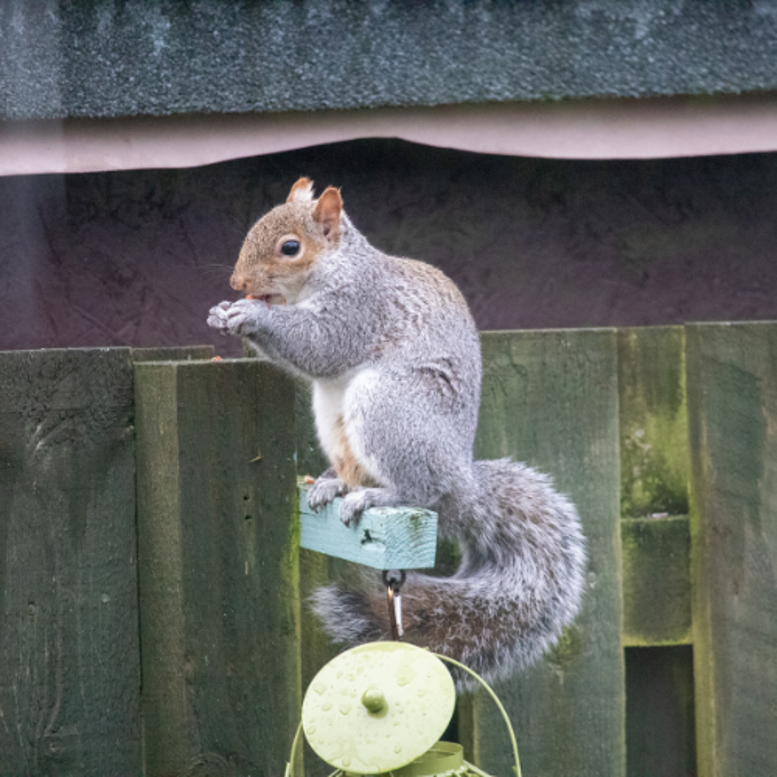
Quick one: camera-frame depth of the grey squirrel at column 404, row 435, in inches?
29.2 inches
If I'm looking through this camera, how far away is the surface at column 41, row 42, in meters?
0.811 meters
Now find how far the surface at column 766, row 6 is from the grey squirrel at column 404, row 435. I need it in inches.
13.5 inches
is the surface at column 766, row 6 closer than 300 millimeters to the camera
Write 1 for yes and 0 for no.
0
